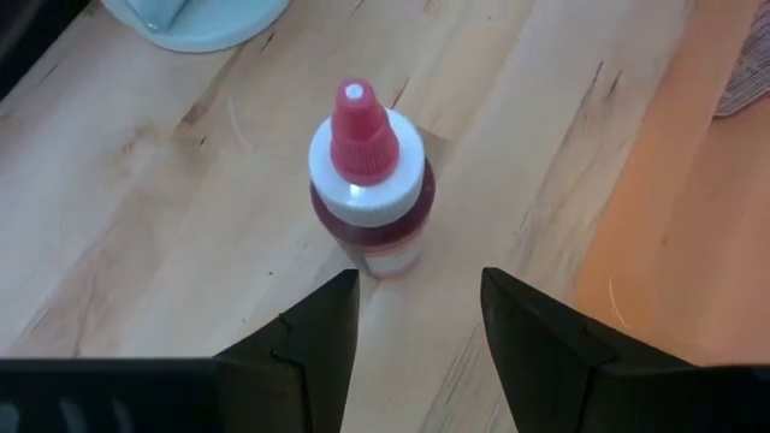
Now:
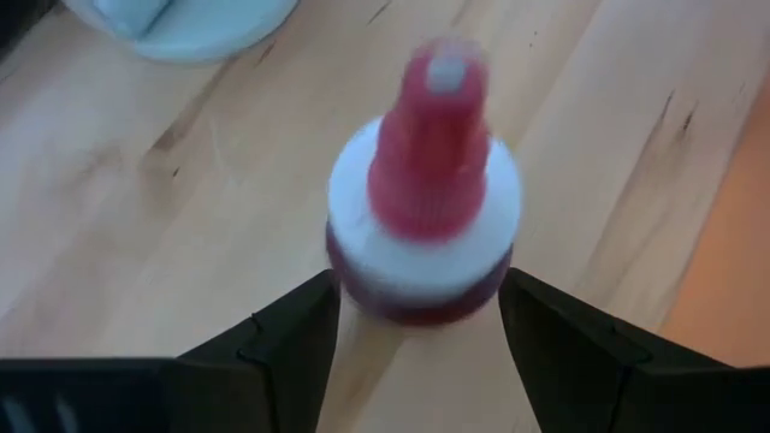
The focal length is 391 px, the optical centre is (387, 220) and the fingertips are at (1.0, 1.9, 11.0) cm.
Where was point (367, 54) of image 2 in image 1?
[351, 40]
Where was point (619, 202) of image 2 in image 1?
[558, 152]
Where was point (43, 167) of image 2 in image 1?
[93, 142]
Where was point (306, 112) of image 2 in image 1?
[304, 88]
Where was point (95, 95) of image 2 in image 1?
[129, 81]
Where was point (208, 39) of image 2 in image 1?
[220, 31]
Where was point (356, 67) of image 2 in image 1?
[342, 51]
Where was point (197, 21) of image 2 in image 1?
[209, 17]
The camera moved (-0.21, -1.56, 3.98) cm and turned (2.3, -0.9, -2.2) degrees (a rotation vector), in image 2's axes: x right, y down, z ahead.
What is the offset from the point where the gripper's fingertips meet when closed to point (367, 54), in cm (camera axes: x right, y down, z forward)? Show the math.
Match in image 1: (351, 40)
Lens distortion: small
Without the rotation = (351, 40) rotated by (-2.3, 0.9, 2.2) degrees = (364, 58)
Parallax in y = 58 − 54 = 4 px, too small to triangulate
Depth ≈ 17.5 cm
Right of the camera = (x − centre x) × depth ÷ focal length = (367 − 387) × 17.5 ÷ 391 = -0.9 cm
Down from the camera = (y − centre y) × depth ÷ focal length = (54 − 220) × 17.5 ÷ 391 = -7.4 cm
Offset = (right, down, depth) − fingertips = (-0.9, -7.4, 17.5) − (1.0, 1.9, 11.0) = (-1.9, -9.3, 6.5) cm
Between the fingers? no
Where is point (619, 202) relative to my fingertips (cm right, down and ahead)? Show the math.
Match in image 1: (558, 152)
Lens distortion: small
Without the rotation = (558, 152) rotated by (-2.3, 0.9, 2.2) degrees = (567, 174)
Parallax in x = 567 − 619 = -52 px
Pixels from centre = 567 − 387 = 180 px
Depth = (focal length × move right − pixels from centre × move ahead) ÷ parallax = (391 × (-0.21) − 180 × 3.98) ÷ (-52) = (-82.11 − 716.4) ÷ (-52) = -798.51 ÷ (-52) = 15.4 cm
Right of the camera = (x − centre x) × depth ÷ focal length = (619 − 387) × 15.4 ÷ 391 = 9.1 cm
Down from the camera = (y − centre y) × depth ÷ focal length = (202 − 220) × 15.4 ÷ 391 = -0.7 cm
Offset = (right, down, depth) − fingertips = (9.1, -0.7, 15.4) − (1.0, 1.9, 11.0) = (8.1, -2.6, 4.4) cm
Between the fingers? no
